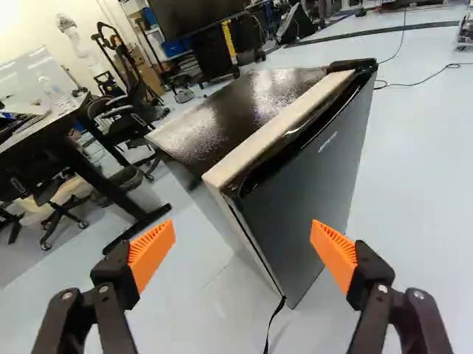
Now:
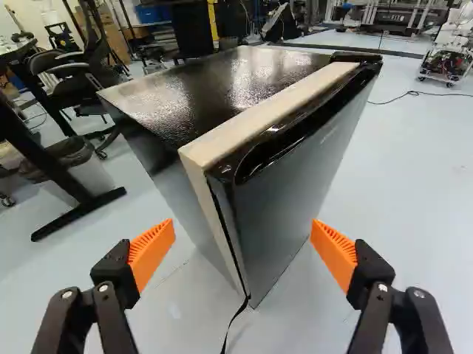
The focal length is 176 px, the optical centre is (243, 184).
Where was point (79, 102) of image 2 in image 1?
[129, 137]
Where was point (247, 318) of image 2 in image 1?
[287, 318]
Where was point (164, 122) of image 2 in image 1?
[190, 152]
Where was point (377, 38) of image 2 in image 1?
[402, 14]
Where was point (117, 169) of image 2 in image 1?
[162, 188]
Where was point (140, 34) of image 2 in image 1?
[168, 67]
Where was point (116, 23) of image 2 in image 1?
[147, 62]
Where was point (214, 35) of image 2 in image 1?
[232, 52]
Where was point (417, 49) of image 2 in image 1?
[451, 15]
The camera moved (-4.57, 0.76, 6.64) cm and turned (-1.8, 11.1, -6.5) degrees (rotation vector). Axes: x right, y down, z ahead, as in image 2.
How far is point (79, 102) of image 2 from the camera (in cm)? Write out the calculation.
In image 1: (129, 137)
Lens distortion: too large to triangulate
Depth ~ 124.3 cm
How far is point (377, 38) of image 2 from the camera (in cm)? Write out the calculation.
In image 1: (402, 14)
Lens distortion: too large to triangulate
Depth ~ 403.7 cm
